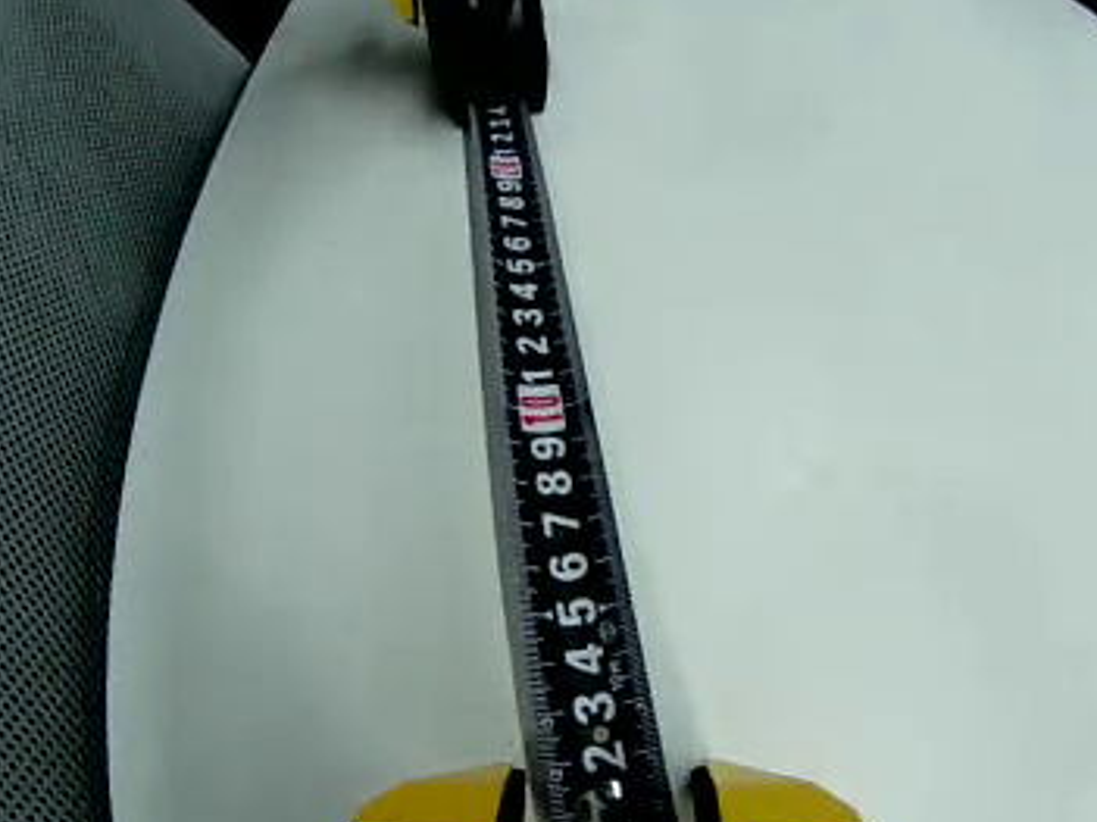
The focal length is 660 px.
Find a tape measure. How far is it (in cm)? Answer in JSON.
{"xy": [601, 786], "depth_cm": 11.4}
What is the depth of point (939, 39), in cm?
26.1
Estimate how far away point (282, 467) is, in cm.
16.6
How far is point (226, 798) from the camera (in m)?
0.12
